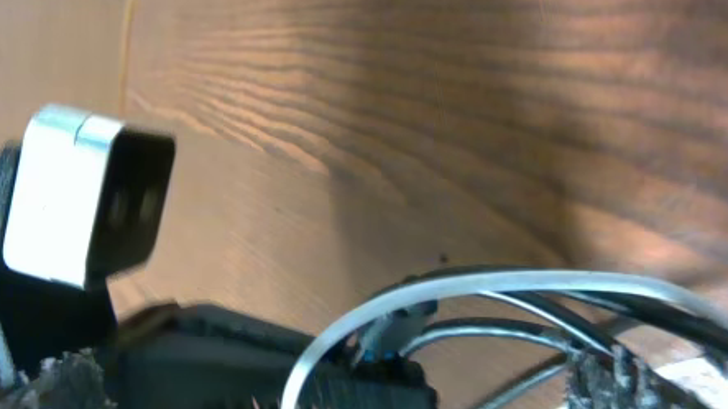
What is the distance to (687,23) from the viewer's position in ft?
0.516

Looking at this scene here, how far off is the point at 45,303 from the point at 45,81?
556mm

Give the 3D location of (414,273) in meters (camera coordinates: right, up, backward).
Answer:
(0.022, -0.031, -0.238)

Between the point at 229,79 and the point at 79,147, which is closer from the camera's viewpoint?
the point at 79,147

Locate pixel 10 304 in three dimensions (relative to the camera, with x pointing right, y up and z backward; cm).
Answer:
(-9.1, -2.6, -12.9)

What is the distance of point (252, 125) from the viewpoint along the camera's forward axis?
36.4 centimetres

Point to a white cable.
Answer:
(543, 278)

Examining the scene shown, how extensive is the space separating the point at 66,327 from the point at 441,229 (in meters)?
0.144

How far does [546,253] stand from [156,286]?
1.391 feet

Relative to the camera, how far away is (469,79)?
0.714 feet

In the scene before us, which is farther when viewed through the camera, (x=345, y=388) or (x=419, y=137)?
(x=419, y=137)

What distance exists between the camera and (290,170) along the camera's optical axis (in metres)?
0.323

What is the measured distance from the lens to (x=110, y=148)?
125 mm

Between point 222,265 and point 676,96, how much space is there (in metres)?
0.315

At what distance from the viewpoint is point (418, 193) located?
0.238 meters

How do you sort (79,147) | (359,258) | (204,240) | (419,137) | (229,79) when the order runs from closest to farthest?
(79,147), (419,137), (359,258), (229,79), (204,240)

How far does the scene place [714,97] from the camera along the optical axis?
152mm

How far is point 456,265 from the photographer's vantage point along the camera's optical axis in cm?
22.0
